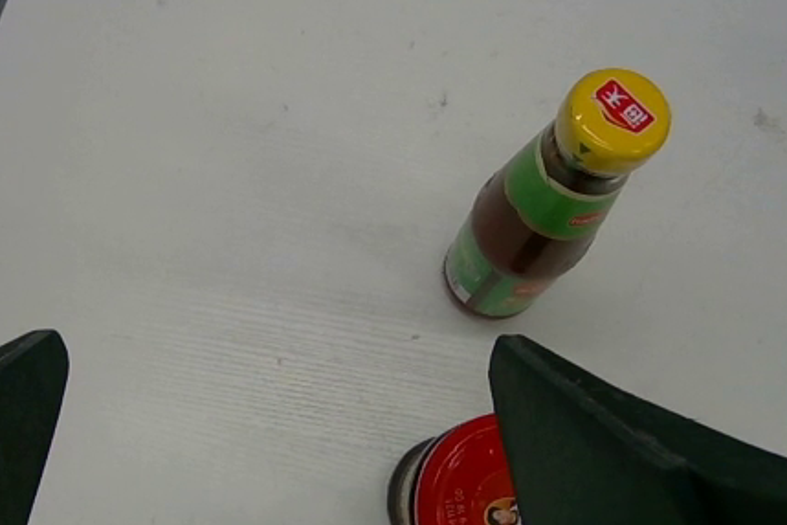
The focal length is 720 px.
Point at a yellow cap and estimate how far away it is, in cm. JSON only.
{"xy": [615, 114], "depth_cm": 21.4}
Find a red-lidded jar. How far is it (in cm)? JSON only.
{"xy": [455, 520], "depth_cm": 23.4}
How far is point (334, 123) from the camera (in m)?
0.427
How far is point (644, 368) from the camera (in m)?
0.379
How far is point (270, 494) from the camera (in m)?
0.365
